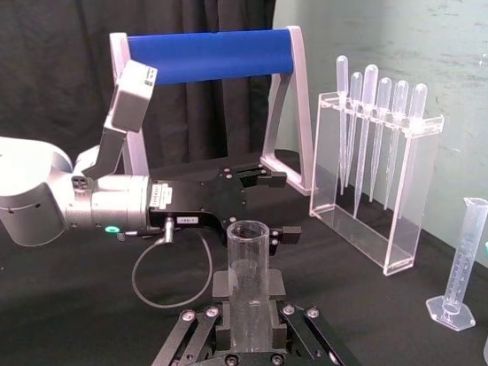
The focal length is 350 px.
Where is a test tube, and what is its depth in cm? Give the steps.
Location: (257, 339)
Edge pixels: (229, 287), (267, 286)
Size in the image = √((267 - 229)² + (287 - 286)²) = 38 px
True size ≈ 1.6 cm
Distance = focal length · true size / size in the image = 350 · 1.6 / 38 = 14.7 cm
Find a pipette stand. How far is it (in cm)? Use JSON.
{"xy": [393, 253], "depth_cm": 40.8}
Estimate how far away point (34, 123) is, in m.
1.129
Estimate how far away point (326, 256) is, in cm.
45.4
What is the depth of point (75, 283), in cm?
42.2
